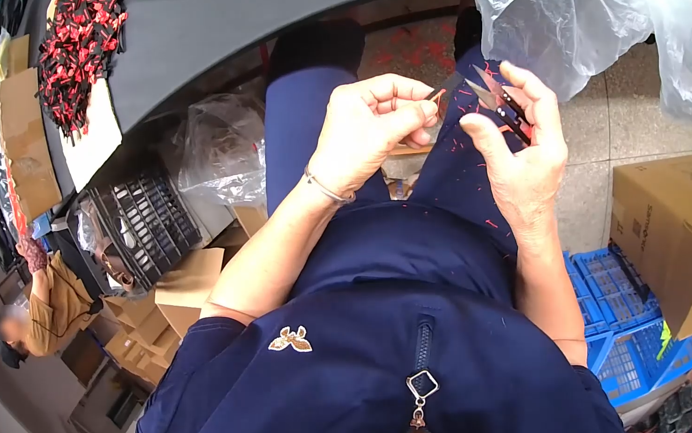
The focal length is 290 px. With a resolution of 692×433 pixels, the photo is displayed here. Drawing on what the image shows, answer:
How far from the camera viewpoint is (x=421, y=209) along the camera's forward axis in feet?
1.087

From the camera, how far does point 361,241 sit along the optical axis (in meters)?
0.306

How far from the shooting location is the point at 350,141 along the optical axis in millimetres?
218

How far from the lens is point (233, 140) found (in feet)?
2.588

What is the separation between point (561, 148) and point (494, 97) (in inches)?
2.55

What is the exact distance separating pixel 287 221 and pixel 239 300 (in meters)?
0.115

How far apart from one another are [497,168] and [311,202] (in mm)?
151

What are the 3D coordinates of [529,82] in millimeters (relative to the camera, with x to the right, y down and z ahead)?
(132, -99, 161)

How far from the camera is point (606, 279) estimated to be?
2.609ft

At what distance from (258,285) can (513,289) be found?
0.290 m

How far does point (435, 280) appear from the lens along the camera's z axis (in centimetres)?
26.8

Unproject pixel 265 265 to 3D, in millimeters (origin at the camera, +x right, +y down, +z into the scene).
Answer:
(-80, 47, 274)

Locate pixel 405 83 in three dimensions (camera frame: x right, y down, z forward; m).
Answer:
(0.048, -0.111, 0.219)

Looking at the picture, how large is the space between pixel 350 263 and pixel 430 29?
0.834 meters

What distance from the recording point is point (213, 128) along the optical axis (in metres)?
0.732

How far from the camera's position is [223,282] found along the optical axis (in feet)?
0.954

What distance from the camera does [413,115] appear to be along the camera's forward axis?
0.206 m

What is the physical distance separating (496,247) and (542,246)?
10.1cm
